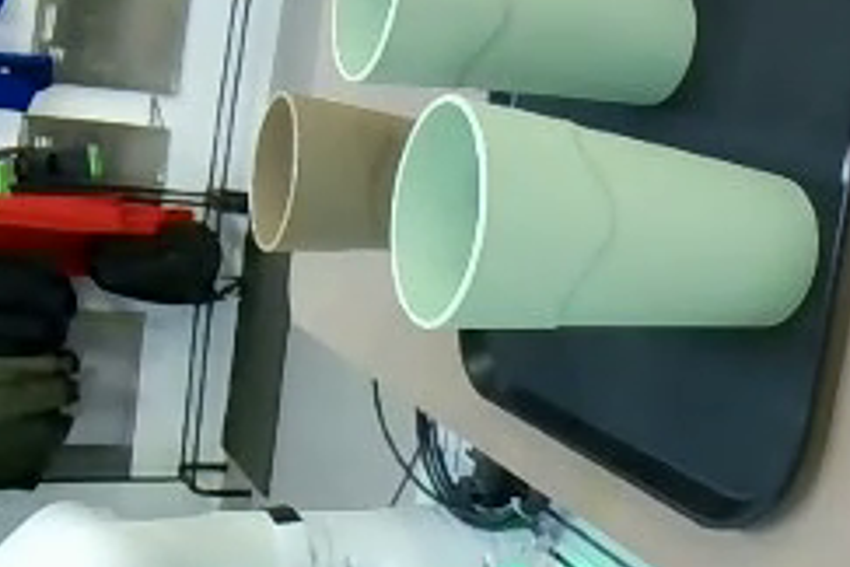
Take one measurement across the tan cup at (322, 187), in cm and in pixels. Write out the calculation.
Physical size ≈ 7.9 cm
Endpoints: (311, 251), (338, 103)
Apparent size = √((338 - 311)² + (251 - 103)²) = 150 px
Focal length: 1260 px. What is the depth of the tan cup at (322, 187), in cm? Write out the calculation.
Depth = focal length × physical size / apparent size = 1260 × 7.9 / 150 = 66.4 cm
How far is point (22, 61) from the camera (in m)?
3.697
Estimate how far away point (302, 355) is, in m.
3.810
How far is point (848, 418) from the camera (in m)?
0.499
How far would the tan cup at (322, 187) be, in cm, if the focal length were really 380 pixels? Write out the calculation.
Depth = focal length × physical size / apparent size = 380 × 7.9 / 150 = 20.0 cm
